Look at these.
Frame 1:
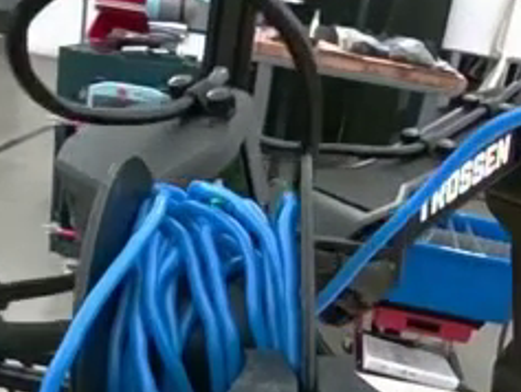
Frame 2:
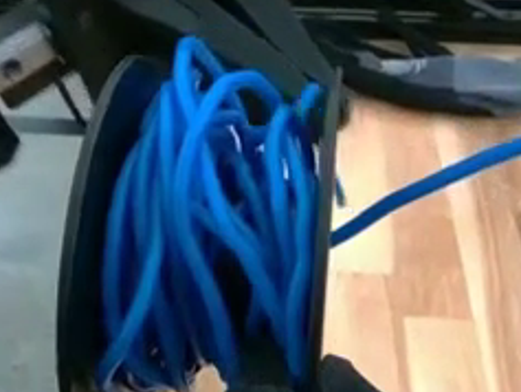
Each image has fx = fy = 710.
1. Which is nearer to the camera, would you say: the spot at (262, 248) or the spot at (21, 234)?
spot at (262, 248)
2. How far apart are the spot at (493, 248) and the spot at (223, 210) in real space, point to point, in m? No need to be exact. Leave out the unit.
0.4
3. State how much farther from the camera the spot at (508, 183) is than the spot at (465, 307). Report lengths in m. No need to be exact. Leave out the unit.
0.1
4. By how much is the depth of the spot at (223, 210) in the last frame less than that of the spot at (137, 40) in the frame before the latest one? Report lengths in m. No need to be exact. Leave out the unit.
2.4
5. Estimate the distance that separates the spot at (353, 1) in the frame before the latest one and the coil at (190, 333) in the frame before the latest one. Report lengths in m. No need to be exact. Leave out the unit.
3.8
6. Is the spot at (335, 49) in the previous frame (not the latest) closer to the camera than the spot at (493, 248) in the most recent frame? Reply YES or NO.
NO
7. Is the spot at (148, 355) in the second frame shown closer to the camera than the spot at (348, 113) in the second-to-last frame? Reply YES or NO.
YES
